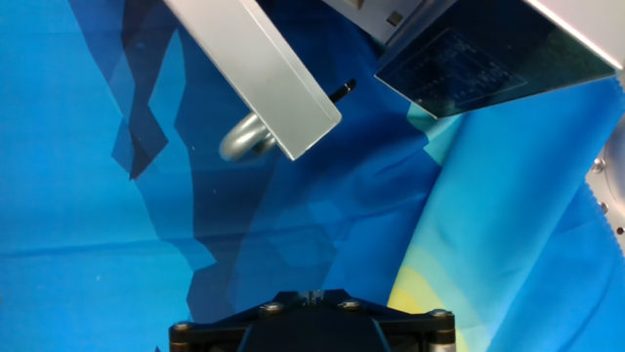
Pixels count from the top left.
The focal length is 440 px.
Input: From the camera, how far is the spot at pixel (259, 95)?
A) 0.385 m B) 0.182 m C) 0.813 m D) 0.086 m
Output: B
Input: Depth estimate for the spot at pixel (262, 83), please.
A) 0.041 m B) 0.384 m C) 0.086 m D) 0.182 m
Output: D
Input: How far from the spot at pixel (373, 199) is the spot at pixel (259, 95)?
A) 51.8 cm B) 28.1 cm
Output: B
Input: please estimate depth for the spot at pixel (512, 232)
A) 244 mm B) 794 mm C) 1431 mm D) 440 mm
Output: D
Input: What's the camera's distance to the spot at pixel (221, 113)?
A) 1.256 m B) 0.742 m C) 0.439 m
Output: C
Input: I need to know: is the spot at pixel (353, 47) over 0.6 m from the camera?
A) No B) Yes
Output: A
